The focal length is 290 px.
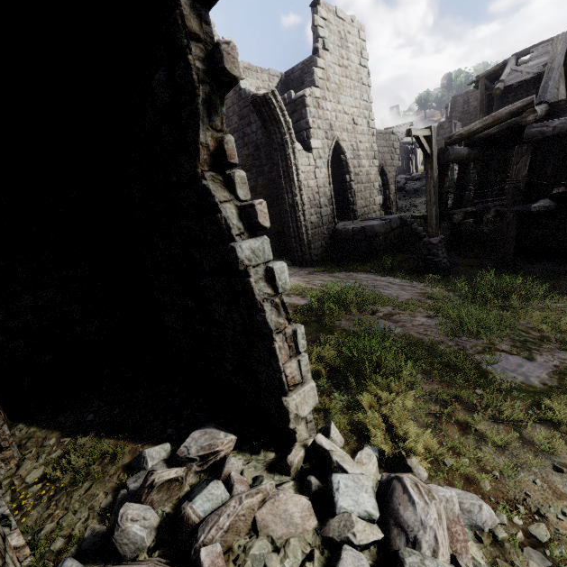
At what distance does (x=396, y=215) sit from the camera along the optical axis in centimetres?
1347

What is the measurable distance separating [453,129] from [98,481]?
150ft

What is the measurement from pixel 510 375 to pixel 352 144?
13110 millimetres

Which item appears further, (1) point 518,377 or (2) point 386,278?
(2) point 386,278

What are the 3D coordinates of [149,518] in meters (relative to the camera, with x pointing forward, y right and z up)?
(2.93, -1.36, -2.38)

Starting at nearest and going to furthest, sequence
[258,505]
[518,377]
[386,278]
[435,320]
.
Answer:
[258,505]
[518,377]
[435,320]
[386,278]

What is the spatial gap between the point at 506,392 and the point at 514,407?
31 centimetres

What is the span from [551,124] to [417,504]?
1069 cm

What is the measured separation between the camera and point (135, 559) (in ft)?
8.97

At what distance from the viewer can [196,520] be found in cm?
268

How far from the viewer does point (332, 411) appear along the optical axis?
14.2 ft

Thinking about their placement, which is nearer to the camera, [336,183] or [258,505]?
[258,505]

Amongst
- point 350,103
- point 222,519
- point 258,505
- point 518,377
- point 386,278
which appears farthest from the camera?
point 350,103

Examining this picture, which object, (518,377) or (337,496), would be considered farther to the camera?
(518,377)

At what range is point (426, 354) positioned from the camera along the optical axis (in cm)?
551

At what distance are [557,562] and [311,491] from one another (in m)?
2.21

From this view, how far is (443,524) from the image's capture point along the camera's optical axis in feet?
8.39

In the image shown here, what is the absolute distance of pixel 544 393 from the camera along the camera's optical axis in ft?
14.4

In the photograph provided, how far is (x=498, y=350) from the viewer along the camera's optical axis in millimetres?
5381

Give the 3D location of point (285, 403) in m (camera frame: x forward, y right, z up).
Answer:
(3.63, 0.03, -1.50)

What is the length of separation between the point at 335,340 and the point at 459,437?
9.82ft

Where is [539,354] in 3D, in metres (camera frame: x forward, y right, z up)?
(5.14, 4.56, -1.26)

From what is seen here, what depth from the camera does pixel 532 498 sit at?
3087mm
